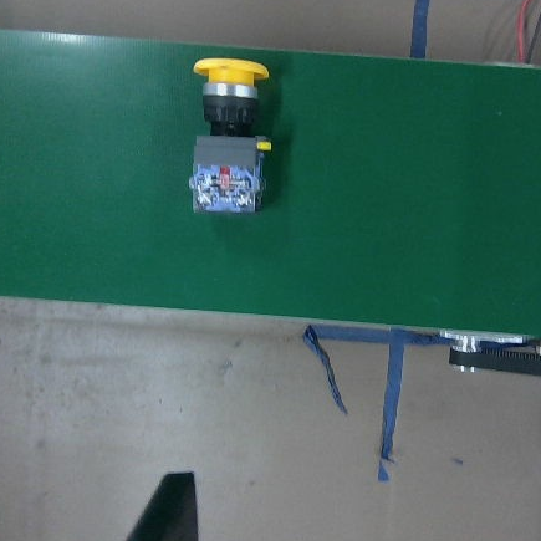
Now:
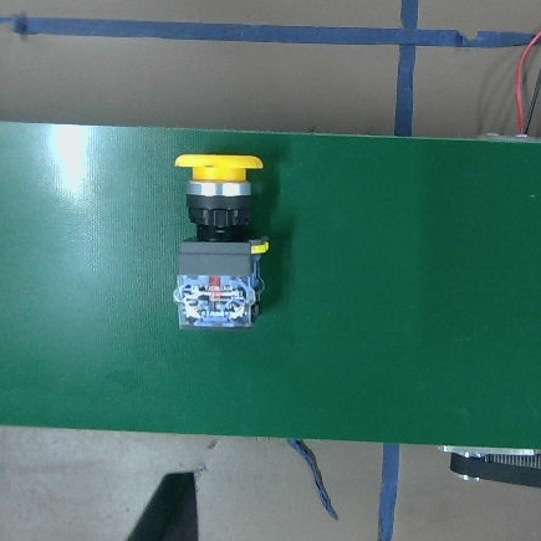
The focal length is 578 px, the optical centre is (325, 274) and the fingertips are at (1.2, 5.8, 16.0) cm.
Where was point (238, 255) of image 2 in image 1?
[245, 148]
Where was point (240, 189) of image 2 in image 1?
[249, 92]
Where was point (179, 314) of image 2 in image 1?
[193, 199]
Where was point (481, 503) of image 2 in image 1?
[476, 401]
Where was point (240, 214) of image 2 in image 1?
[248, 114]
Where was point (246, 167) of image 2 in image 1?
[255, 71]
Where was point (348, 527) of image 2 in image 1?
[356, 421]
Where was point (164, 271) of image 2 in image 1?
[183, 166]
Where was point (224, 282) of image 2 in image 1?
[233, 172]
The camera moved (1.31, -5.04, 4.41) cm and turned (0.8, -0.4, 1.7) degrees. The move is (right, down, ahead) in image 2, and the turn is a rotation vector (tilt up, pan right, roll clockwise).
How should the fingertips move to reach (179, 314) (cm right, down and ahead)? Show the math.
In image 1: (193, 199)
Lens distortion: small
Without the rotation = (193, 199) rotated by (-0.8, 0.4, -1.7) degrees = (195, 211)
Shift in y = 211 - 314 = -103 px
Pixels from centre = 211 - 274 = -63 px
Depth = (focal length * move down - pixels from centre * move ahead) / shift = (578 * (-5.04) - (-63) * 4.41) / (-103) = (-2913.12 - (-277.83)) / (-103) = -2635.29 / (-103) = 25.6 cm
Right of the camera = (x - centre x) * depth / focal length = (179 - 325) * 25.6 / 578 = -6.5 cm
Down from the camera = (y - centre y) * depth / focal length = (314 - 274) * 25.6 / 578 = 1.8 cm
Offset = (right, down, depth) - fingertips = (-6.5, 1.8, 25.6) - (1.2, 5.8, 16.0) = (-7.7, -4.0, 9.6) cm
If I closed now, would that point be between the fingertips? no
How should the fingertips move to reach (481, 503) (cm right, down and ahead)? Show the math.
In image 1: (476, 401)
Lens distortion: small
Without the rotation = (476, 401) rotated by (-0.8, 0.4, -1.7) degrees = (485, 405)
Shift in y = 405 - 503 = -98 px
Pixels from centre = 405 - 274 = 131 px
Depth = (focal length * move down - pixels from centre * move ahead) / shift = (578 * (-5.04) - 131 * 4.41) / (-98) = (-2913.12 - 577.71) / (-98) = -3490.83 / (-98) = 35.6 cm
Right of the camera = (x - centre x) * depth / focal length = (481 - 325) * 35.6 / 578 = 9.6 cm
Down from the camera = (y - centre y) * depth / focal length = (503 - 274) * 35.6 / 578 = 14.1 cm
Offset = (right, down, depth) - fingertips = (9.6, 14.1, 35.6) - (1.2, 5.8, 16.0) = (8.4, 8.3, 19.6) cm
If I closed now, would that point be between the fingertips? no
